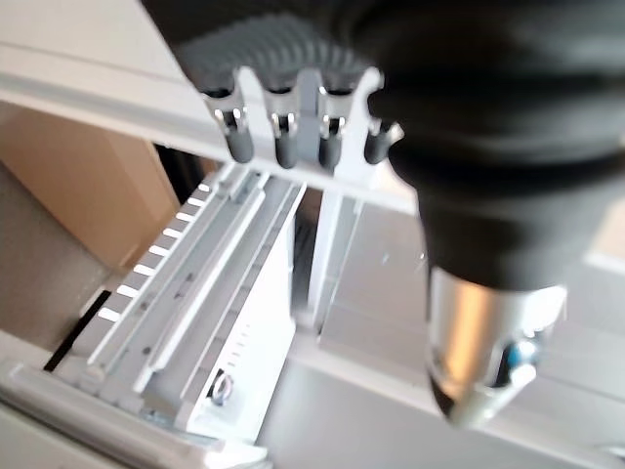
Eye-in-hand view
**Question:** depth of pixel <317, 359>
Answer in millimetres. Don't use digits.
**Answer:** one thousand twenty millimetres

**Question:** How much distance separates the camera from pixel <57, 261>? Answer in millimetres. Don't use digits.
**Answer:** nine hundred twenty-four millimetres

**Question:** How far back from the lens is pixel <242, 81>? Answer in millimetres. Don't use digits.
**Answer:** three hundred thirty-one millimetres

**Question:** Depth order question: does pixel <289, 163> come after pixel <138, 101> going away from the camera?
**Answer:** no

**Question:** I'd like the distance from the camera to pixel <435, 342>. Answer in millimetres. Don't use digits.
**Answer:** eighty-nine millimetres

